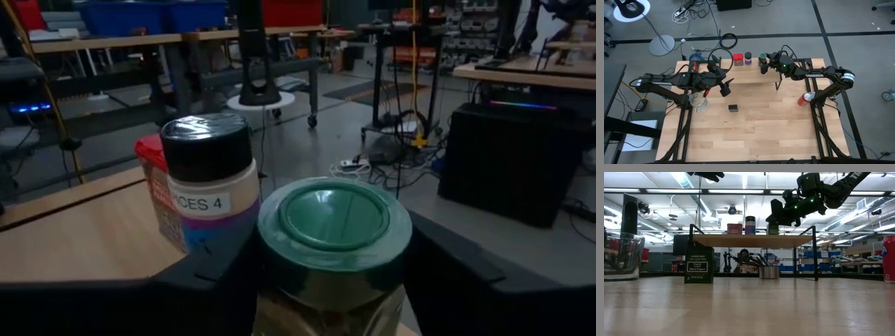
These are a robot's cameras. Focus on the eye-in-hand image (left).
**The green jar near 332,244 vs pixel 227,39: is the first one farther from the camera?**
Nope.

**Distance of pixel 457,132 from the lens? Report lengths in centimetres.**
About 176.0 cm.

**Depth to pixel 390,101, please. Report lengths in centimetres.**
About 328.0 cm.

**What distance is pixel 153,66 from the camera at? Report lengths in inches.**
About 105.7 in.

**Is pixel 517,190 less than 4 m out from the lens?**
Yep.

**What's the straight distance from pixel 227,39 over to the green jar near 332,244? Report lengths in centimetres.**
About 250.5 cm.

